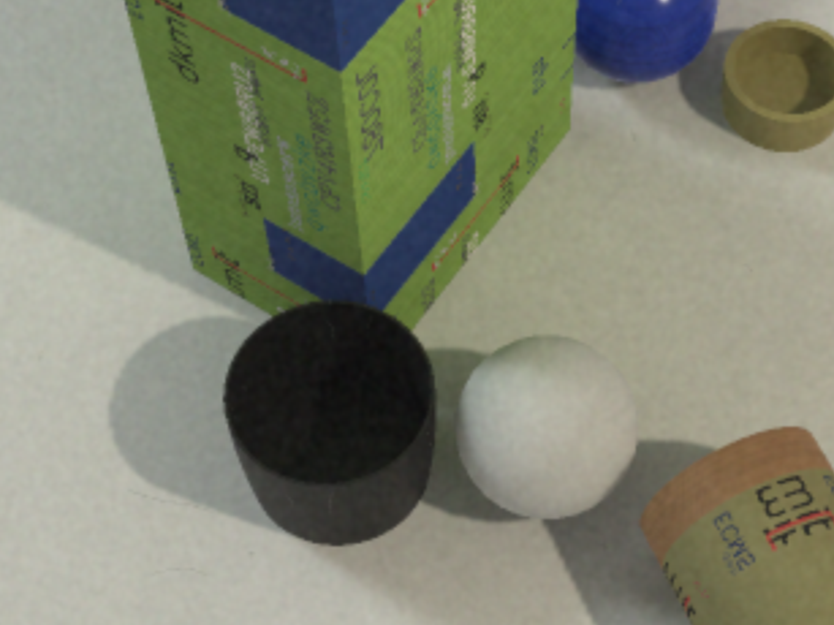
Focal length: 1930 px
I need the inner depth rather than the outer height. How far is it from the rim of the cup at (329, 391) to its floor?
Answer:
45 mm
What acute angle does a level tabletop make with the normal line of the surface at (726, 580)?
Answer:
45 degrees
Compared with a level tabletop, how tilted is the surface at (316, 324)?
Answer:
89 degrees
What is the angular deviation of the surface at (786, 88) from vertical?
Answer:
90 degrees
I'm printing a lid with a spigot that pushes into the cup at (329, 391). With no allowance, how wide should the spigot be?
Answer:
61 mm
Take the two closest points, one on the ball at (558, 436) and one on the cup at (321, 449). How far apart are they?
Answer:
6 mm
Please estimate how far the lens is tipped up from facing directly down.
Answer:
30 degrees
